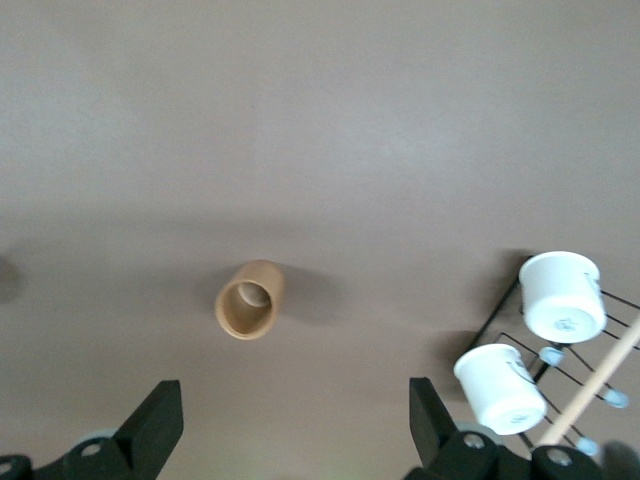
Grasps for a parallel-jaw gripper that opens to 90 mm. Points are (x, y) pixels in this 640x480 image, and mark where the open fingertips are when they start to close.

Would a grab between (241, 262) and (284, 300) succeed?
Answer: Yes

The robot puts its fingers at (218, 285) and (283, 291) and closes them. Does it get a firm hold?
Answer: Yes

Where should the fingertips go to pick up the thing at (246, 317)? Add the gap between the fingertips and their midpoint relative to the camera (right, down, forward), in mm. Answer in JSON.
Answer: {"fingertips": [[236, 269], [286, 297]], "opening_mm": 90, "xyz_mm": [-97, 67, 616]}

